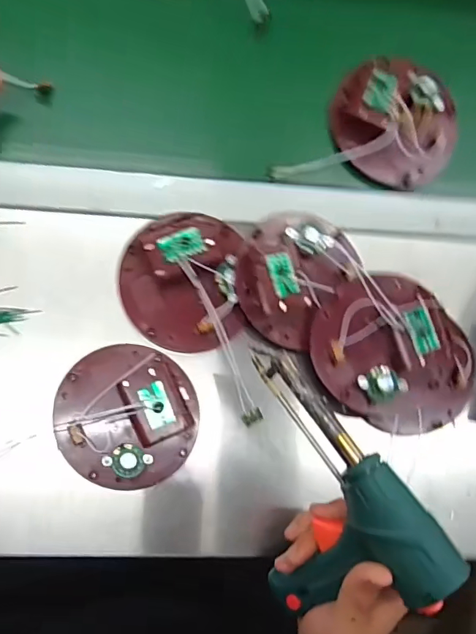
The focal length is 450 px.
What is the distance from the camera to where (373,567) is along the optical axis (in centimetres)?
24.5

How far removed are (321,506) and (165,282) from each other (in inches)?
8.77

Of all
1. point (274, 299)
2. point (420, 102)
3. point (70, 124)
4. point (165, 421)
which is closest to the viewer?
point (165, 421)

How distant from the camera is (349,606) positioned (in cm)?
24.7

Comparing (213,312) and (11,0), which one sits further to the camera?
(11,0)

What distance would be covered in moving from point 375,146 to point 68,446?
38.6 cm

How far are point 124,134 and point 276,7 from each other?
209 millimetres

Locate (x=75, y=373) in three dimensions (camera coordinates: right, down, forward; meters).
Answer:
(-0.139, 0.054, 0.373)

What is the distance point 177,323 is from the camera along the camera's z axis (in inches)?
15.69

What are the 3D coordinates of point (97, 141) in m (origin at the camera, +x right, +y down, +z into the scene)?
(-0.171, -0.188, 0.595)

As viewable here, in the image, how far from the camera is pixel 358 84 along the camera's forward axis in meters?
0.495

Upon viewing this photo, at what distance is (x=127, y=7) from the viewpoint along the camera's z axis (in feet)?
1.825

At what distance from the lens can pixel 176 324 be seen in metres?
0.398

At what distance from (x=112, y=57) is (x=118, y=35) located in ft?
0.064

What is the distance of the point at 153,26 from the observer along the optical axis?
0.576 m

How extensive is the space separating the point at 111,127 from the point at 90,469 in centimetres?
41.7

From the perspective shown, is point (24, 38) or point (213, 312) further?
point (24, 38)

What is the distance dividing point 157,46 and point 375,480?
528 millimetres

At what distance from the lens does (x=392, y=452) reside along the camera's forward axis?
436mm

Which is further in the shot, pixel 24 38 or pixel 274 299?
pixel 24 38

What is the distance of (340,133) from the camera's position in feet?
1.593

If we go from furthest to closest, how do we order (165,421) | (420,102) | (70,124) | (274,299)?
(70,124), (420,102), (274,299), (165,421)

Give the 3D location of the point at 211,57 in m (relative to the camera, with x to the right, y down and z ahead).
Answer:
(-0.038, -0.271, 0.611)
